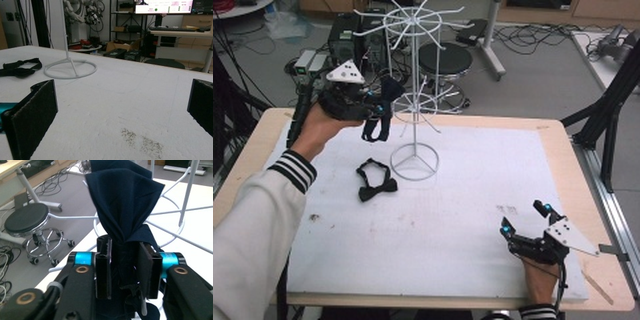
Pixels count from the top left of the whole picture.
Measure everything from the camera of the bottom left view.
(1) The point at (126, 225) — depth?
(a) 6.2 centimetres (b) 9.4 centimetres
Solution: b
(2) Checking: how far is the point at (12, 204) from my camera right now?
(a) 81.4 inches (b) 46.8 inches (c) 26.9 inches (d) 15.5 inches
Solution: a
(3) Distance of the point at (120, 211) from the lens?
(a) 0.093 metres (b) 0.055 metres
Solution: a
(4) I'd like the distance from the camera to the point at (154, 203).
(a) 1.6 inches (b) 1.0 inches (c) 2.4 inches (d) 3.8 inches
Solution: d
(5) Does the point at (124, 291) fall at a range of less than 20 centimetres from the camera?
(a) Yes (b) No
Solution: a
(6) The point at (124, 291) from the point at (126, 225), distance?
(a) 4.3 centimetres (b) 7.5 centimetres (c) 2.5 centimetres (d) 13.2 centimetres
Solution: a
